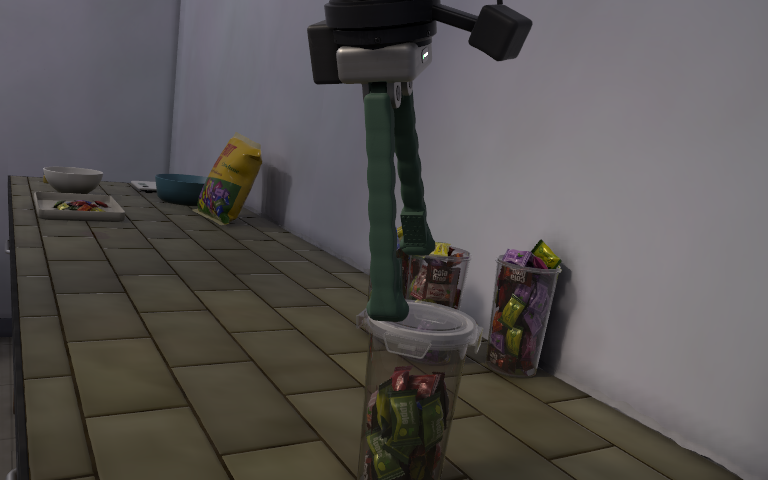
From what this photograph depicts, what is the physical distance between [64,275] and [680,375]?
0.899 metres

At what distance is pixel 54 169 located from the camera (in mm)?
1797

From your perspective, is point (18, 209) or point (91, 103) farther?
point (91, 103)

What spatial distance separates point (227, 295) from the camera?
1.028m

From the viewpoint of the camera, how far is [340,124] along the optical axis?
1.418 meters

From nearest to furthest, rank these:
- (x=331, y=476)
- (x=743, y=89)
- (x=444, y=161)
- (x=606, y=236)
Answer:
(x=331, y=476)
(x=743, y=89)
(x=606, y=236)
(x=444, y=161)

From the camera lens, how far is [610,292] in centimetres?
78.3

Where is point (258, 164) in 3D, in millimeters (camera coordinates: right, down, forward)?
(-324, -195, 1652)

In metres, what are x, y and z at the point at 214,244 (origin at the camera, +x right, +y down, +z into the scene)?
(-0.367, 0.010, 1.389)

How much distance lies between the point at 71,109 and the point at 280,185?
1.399 metres

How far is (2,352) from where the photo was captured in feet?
8.250

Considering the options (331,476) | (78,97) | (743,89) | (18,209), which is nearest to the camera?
(331,476)

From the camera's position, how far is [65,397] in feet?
2.049

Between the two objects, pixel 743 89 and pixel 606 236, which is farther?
pixel 606 236

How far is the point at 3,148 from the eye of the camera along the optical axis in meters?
2.527

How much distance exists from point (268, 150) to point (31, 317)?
1.044 metres

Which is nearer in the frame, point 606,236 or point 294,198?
point 606,236

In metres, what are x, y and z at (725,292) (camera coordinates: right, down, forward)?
(0.351, 0.054, 0.659)

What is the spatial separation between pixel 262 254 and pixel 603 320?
773mm

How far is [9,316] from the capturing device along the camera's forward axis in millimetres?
2666

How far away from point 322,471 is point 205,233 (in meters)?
1.031

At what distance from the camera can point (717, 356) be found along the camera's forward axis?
66.5cm

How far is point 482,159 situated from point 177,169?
6.637ft
